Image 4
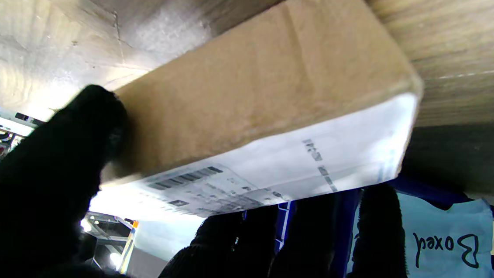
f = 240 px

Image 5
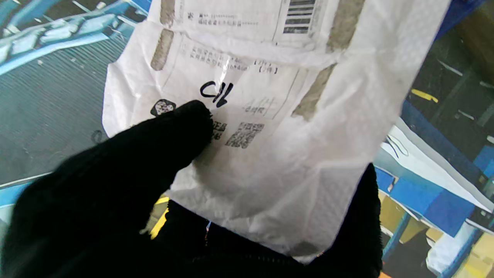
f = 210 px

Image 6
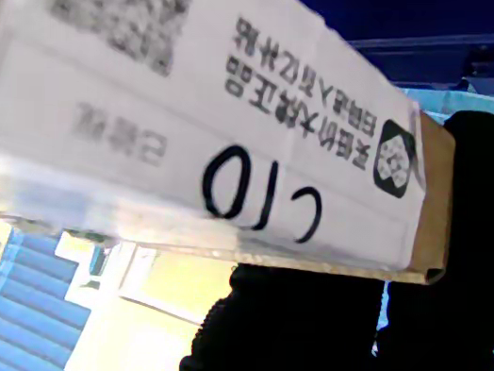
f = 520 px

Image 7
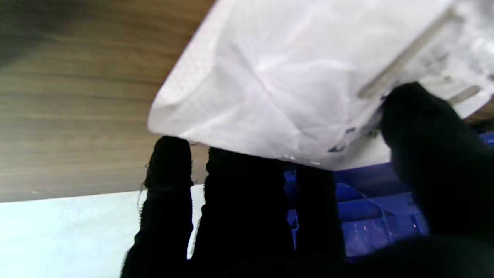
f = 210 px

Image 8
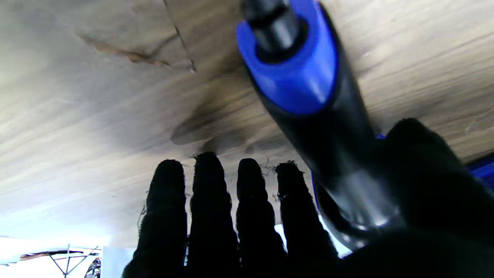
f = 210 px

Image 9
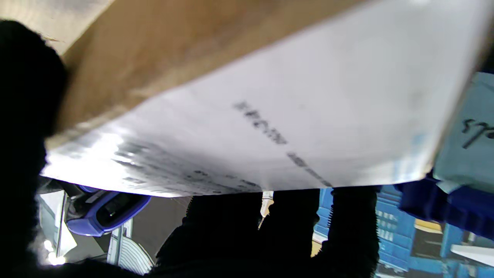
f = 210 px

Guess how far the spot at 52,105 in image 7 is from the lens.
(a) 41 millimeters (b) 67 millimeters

b

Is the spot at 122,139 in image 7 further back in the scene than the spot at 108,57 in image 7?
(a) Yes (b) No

a

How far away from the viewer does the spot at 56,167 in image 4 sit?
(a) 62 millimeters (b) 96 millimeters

a

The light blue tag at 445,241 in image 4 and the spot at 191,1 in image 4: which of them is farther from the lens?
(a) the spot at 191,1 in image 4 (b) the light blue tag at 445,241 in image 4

b

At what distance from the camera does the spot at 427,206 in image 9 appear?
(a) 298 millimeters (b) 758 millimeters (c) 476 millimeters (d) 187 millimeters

d

